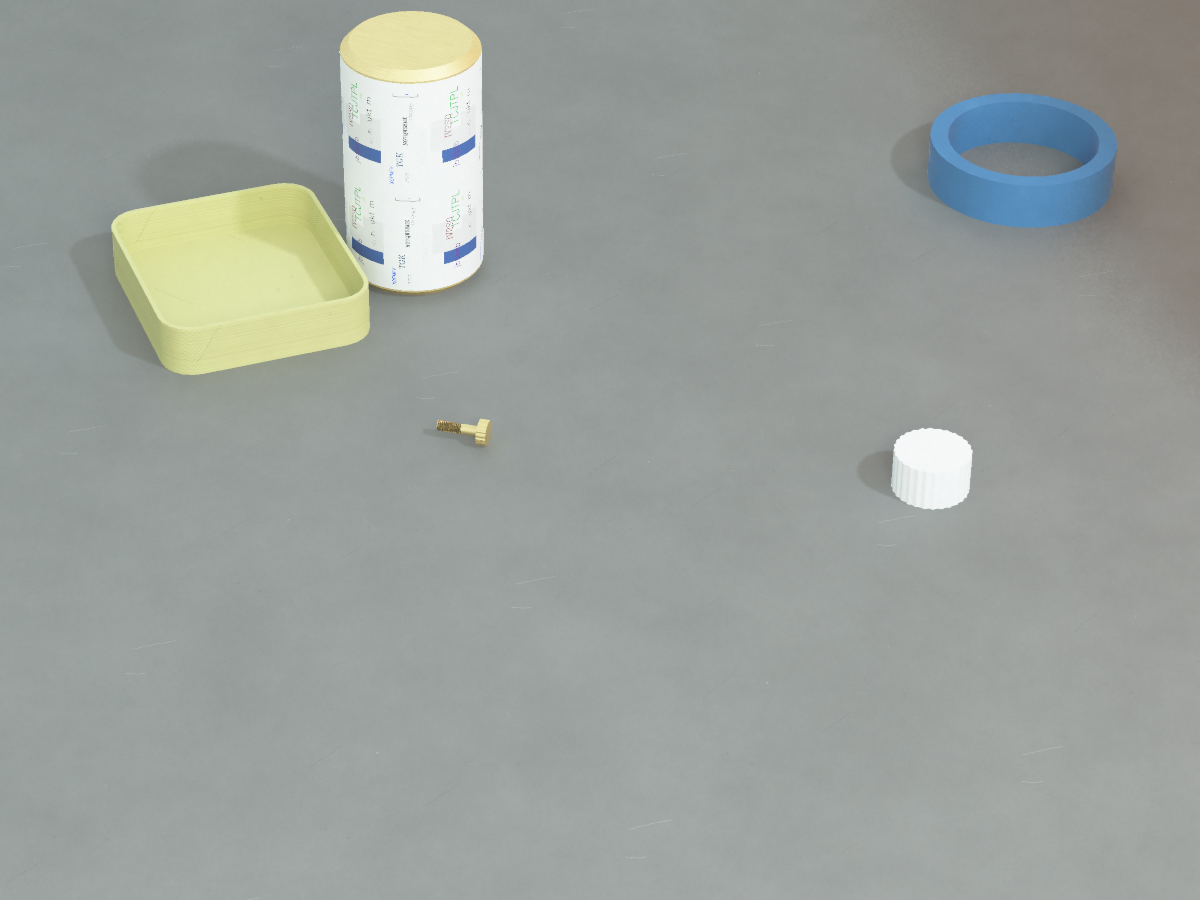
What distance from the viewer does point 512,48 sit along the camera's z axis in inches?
73.81

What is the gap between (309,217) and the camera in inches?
67.20

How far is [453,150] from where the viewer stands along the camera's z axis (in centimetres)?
162.8

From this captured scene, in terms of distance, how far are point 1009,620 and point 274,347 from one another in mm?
377

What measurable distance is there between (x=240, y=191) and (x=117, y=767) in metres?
0.406

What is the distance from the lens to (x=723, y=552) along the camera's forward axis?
150.3 cm

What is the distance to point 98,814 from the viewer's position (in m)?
1.357

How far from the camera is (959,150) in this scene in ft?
5.858

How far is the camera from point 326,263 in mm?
1687

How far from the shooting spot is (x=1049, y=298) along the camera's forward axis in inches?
65.92

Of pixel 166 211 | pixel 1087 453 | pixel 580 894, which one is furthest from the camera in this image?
pixel 166 211

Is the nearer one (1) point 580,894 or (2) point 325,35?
(1) point 580,894

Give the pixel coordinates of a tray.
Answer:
(240, 278)

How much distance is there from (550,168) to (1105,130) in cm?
28.1

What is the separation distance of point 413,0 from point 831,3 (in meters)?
0.230

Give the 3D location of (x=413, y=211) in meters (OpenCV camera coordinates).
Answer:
(-0.088, -0.112, 1.639)

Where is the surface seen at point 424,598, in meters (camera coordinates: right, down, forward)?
(-0.074, 0.063, 1.474)

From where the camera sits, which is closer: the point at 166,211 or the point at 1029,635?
the point at 1029,635
